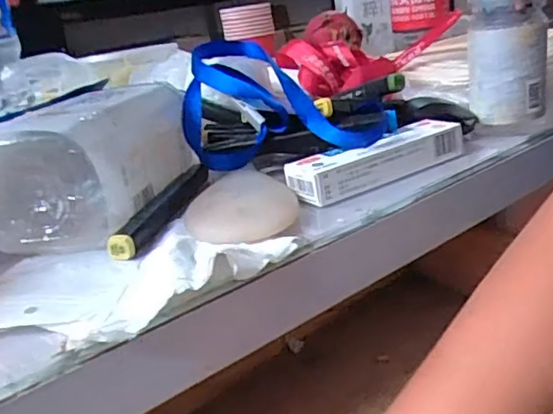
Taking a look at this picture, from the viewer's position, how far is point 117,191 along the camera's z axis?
0.318 meters

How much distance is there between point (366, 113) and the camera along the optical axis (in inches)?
15.81

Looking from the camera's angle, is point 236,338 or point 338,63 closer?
point 236,338

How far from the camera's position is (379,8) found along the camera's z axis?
0.915 meters

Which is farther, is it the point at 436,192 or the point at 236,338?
the point at 436,192

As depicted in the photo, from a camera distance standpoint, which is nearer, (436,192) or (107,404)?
(107,404)

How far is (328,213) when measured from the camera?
0.338 metres

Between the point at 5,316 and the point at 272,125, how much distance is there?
212 millimetres

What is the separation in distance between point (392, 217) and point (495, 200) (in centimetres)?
10.8

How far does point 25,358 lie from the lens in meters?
0.237

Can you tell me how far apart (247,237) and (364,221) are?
0.071 m

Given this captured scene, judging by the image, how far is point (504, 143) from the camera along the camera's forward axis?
42.6 centimetres

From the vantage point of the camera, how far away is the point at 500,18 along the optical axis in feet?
1.320

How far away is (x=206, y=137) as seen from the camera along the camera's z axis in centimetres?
42.5

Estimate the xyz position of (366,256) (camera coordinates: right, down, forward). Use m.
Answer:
(0.052, 0.029, 0.331)

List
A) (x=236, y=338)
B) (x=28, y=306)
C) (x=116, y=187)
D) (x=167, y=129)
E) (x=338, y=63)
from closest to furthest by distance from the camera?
(x=28, y=306) → (x=236, y=338) → (x=116, y=187) → (x=167, y=129) → (x=338, y=63)

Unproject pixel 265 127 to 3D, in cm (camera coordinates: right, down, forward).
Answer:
(-0.8, -5.5, 39.6)

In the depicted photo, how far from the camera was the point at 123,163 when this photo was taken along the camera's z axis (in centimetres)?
32.6

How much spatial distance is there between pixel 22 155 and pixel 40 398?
131 mm

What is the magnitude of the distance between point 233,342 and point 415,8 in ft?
2.190

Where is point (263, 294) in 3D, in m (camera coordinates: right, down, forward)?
(-0.006, 0.044, 0.291)

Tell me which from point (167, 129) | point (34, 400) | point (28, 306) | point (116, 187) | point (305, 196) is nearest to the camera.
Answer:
point (34, 400)

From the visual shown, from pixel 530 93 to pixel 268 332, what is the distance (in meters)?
0.270
